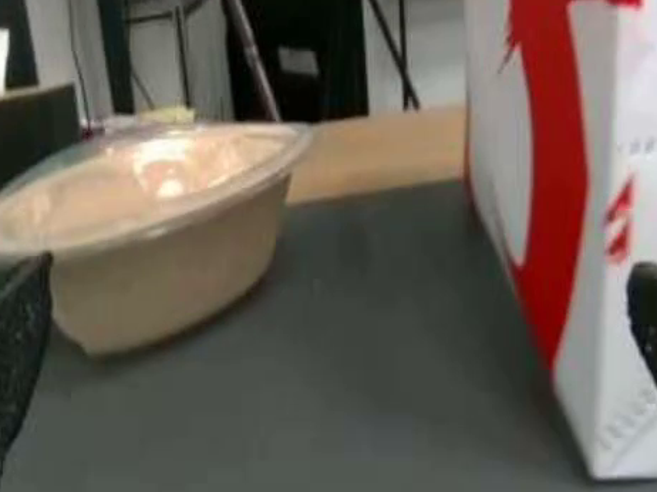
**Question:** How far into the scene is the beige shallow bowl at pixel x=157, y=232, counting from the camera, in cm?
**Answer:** around 34 cm

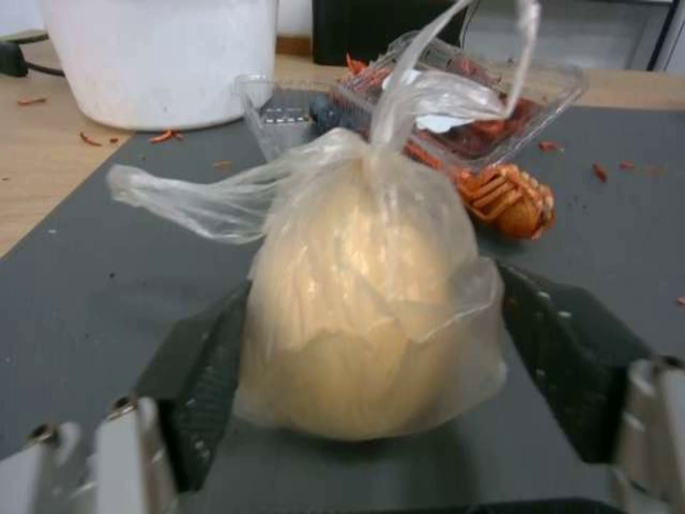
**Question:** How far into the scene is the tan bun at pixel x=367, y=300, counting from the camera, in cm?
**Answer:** around 10 cm

